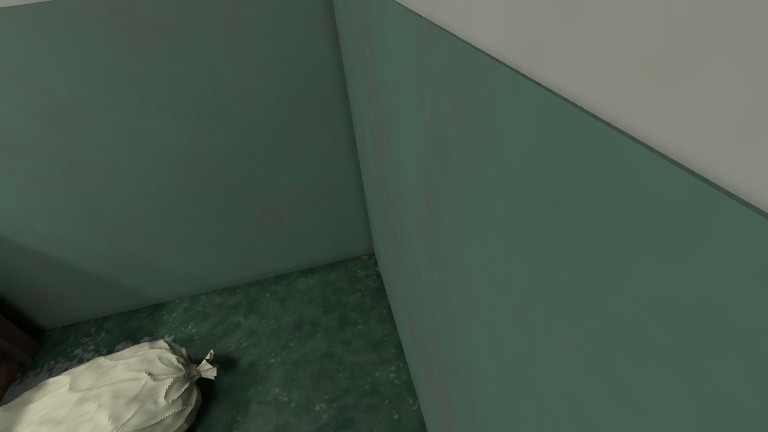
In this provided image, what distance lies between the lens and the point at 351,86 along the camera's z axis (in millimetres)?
844

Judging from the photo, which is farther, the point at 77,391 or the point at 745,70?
the point at 77,391

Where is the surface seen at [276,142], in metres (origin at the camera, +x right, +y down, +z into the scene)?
(-0.307, -0.210, 1.013)

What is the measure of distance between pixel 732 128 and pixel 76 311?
64.86 inches

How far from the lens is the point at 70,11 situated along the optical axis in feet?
2.426

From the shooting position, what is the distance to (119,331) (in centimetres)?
120.2

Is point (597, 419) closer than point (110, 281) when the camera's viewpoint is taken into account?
Yes

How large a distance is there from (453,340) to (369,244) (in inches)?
38.04

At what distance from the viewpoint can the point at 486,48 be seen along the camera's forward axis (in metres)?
0.177

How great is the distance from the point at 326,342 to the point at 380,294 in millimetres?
238

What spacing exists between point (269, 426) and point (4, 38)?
1060mm

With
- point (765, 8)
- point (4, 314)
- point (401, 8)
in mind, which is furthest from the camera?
point (4, 314)

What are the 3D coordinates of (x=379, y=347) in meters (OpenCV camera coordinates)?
(-0.013, 0.394, 1.062)

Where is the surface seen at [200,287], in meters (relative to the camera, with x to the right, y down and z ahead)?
(-0.663, 0.258, 1.280)

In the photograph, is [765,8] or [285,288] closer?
[765,8]

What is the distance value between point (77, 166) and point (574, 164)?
1191 millimetres

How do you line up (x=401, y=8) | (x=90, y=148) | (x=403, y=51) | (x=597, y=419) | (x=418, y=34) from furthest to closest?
(x=90, y=148), (x=403, y=51), (x=401, y=8), (x=418, y=34), (x=597, y=419)

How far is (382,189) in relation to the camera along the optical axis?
0.696 m

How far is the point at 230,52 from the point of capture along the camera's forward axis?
2.790 ft

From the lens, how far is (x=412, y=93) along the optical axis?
1.062 feet

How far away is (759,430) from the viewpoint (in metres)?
0.085

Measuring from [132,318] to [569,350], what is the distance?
4.848ft

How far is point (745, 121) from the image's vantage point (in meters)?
0.075
